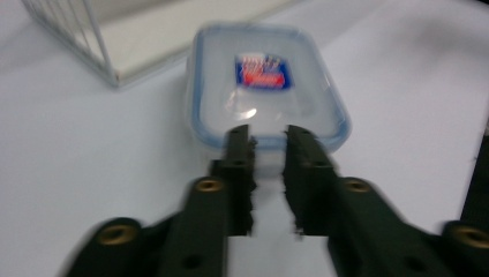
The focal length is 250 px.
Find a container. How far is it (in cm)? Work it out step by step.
Position in the image: (265, 81)
Endpoints: (188, 97), (339, 101)
Apparent size = √((339 - 188)² + (101 - 97)²) = 151 px
Real size ≈ 9.2 cm
Depth = focal length · real size / apparent size = 250 · 9.2 / 151 = 15.2 cm
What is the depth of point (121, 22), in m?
0.250
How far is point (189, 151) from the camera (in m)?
0.180
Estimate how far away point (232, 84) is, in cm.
15.1
